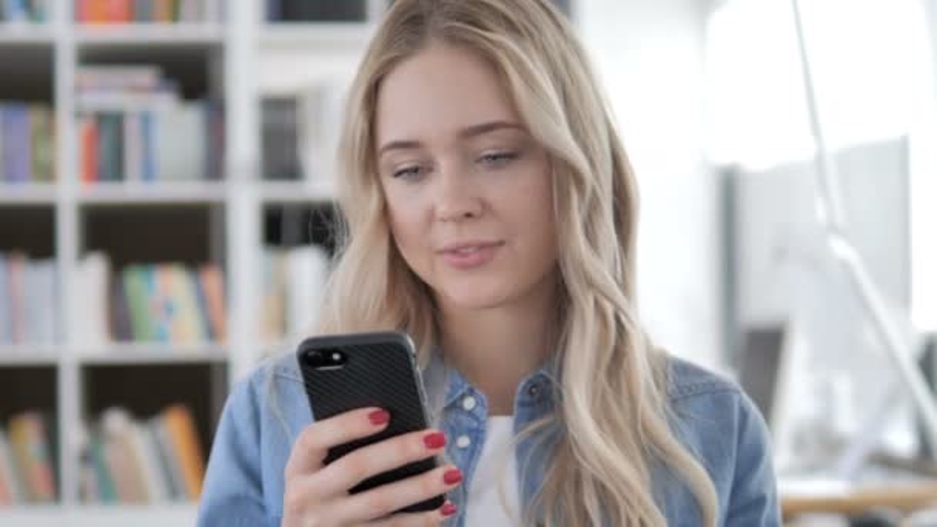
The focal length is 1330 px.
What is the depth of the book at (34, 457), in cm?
336.9
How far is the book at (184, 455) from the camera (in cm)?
340.0
